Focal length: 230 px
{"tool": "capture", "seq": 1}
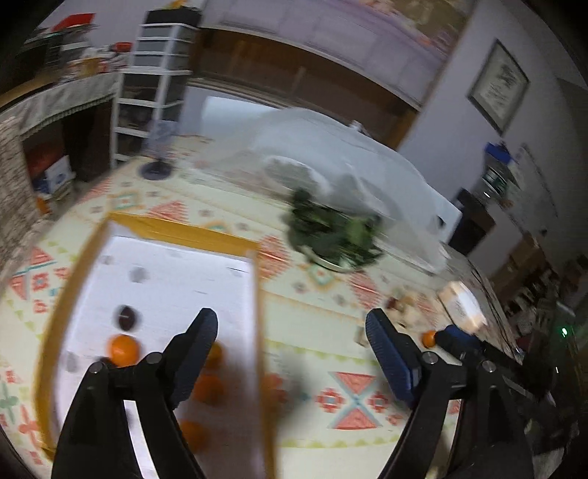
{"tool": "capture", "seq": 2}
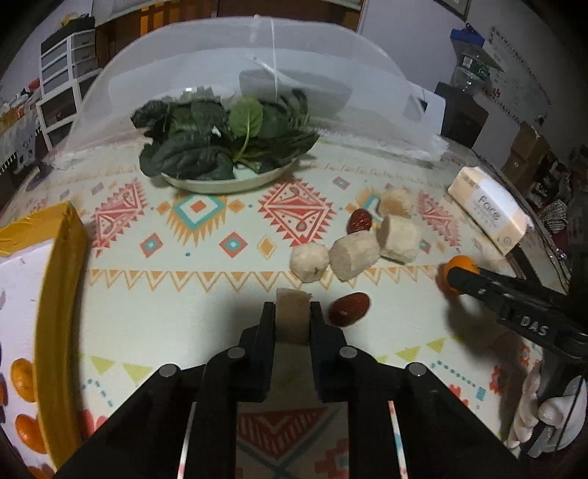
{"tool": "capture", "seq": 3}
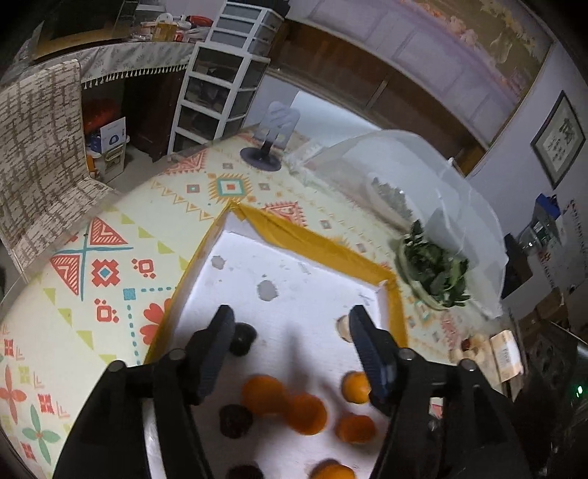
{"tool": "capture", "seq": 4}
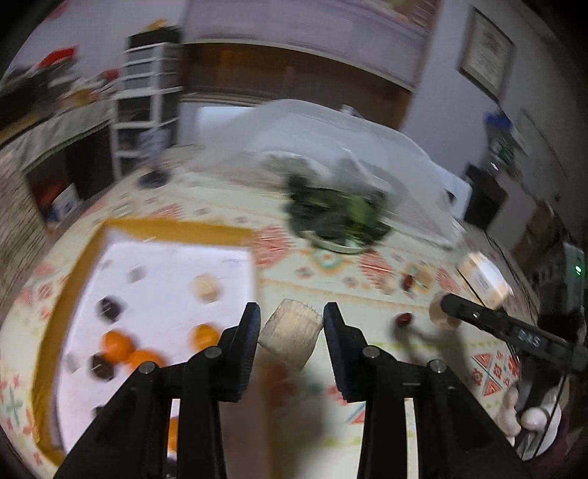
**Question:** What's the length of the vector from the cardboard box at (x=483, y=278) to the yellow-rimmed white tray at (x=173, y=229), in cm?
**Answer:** Roughly 58.1 cm.

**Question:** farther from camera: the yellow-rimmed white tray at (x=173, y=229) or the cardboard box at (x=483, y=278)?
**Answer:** The cardboard box.

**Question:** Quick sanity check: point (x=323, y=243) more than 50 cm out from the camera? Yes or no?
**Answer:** No.

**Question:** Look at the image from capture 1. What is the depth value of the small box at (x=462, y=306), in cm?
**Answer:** Roughly 40.4 cm.

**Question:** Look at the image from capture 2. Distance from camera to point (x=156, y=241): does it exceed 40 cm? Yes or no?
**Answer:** No.

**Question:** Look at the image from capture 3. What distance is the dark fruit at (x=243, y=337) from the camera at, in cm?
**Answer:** Roughly 16.3 cm.

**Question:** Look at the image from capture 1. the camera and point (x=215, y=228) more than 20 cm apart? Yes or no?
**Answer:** Yes.

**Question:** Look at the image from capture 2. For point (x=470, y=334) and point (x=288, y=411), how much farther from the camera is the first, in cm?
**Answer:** Roughly 4.1 cm.

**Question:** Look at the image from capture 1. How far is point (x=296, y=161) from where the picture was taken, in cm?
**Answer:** Roughly 52.0 cm.

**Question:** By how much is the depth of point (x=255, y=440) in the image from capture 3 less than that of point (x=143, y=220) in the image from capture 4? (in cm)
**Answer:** 12.7 cm.

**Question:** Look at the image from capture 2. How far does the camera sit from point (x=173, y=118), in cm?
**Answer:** Roughly 18.0 cm.

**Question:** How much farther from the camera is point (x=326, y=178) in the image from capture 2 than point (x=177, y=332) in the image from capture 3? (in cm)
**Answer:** 8.5 cm.

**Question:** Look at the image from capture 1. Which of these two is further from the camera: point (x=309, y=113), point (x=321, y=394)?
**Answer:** Point (x=309, y=113).

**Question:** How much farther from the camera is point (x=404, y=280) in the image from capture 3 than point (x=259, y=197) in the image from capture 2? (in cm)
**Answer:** 14.3 cm.

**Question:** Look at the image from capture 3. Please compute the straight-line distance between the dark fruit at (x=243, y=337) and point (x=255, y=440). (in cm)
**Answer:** Roughly 8.7 cm.

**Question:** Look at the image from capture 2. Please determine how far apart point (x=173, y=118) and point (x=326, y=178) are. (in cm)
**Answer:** Roughly 18.2 cm.

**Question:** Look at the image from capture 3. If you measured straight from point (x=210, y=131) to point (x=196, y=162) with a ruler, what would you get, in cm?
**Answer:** Roughly 108.8 cm.

